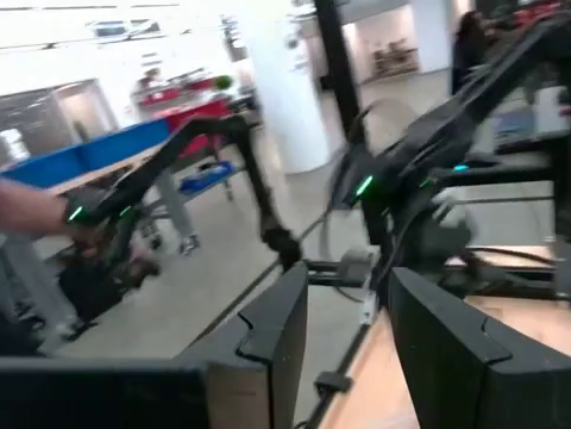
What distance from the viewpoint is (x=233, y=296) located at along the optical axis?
2.720 metres

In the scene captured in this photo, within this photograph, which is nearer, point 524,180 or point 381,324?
point 381,324

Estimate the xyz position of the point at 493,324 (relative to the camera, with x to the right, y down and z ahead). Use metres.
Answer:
(0.039, 0.020, 0.069)

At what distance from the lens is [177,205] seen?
3532 millimetres

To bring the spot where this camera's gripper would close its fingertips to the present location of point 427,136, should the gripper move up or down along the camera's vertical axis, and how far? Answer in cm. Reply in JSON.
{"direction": "up", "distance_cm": 10.9}

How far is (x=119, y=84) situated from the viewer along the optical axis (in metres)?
4.962

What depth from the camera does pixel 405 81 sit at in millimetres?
5173

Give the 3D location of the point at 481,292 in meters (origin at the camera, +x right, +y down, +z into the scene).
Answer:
(0.362, 0.144, 0.690)

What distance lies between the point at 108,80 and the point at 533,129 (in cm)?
497.7

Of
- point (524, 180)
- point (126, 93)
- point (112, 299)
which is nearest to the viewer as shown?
point (524, 180)

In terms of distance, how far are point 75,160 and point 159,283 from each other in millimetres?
1133

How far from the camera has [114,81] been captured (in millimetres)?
4936

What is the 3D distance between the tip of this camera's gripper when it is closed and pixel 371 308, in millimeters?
660

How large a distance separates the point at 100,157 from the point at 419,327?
10.556ft

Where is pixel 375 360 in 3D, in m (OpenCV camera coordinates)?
(0.149, 0.241, 0.630)

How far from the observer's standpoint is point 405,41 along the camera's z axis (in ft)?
16.741

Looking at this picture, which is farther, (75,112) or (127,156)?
(75,112)

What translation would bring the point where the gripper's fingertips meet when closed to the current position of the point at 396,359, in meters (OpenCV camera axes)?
(0.163, 0.216, 0.508)

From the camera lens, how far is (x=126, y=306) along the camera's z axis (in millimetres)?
3038

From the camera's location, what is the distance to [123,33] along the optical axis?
4892 millimetres

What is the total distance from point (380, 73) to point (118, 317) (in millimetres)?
4397

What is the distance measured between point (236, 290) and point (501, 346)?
2809 millimetres

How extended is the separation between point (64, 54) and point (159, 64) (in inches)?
41.44

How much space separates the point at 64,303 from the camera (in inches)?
111.30

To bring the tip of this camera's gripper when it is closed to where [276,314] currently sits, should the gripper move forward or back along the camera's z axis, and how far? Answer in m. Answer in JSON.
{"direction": "back", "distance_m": 0.032}

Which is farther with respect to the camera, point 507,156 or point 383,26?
point 383,26

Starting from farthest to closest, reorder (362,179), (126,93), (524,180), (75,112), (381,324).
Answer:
(126,93)
(75,112)
(524,180)
(381,324)
(362,179)
